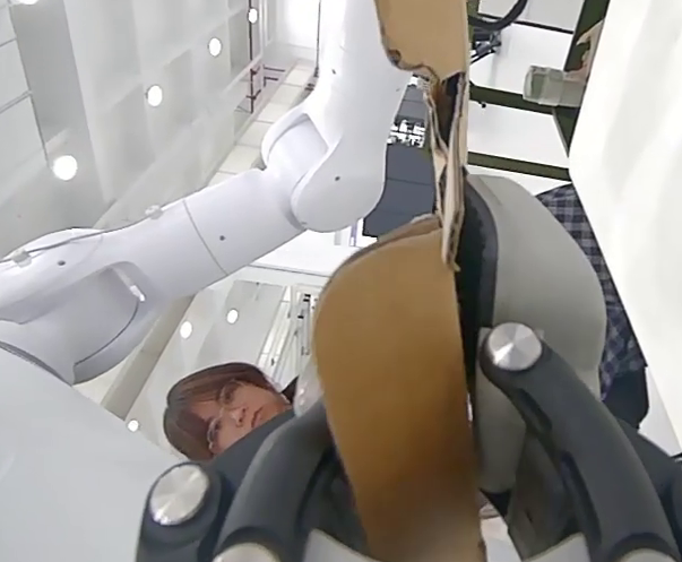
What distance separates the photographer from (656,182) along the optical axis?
15.52 inches

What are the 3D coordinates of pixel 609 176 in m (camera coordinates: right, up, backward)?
(0.271, 0.104, -0.505)

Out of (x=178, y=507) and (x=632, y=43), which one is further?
(x=632, y=43)

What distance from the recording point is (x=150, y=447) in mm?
447

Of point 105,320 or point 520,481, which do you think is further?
point 105,320

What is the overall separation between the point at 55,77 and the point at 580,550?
520.4 cm

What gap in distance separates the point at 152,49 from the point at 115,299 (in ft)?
17.626

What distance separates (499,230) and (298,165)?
1.369 feet

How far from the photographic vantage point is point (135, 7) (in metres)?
4.886

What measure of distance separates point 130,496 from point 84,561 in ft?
0.144

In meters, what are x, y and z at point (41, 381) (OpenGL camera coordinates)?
(-0.205, -0.069, -0.434)

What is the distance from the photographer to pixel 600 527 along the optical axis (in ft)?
0.203

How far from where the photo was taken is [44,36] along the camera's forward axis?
4.364 meters

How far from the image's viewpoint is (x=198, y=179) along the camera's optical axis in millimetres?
6183

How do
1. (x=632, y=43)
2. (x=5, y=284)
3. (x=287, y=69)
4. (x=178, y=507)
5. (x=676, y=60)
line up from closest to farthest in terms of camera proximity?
1. (x=178, y=507)
2. (x=676, y=60)
3. (x=632, y=43)
4. (x=5, y=284)
5. (x=287, y=69)

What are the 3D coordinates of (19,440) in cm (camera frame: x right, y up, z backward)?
(-19.5, -9.7, -38.9)

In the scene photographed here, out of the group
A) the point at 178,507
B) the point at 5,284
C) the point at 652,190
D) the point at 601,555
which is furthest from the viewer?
the point at 5,284

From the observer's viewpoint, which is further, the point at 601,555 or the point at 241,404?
the point at 241,404

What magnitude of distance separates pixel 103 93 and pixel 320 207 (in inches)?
196.26

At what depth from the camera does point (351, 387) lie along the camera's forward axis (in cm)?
8.5

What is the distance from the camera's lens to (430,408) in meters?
0.088

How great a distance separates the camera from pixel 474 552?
3.77 inches
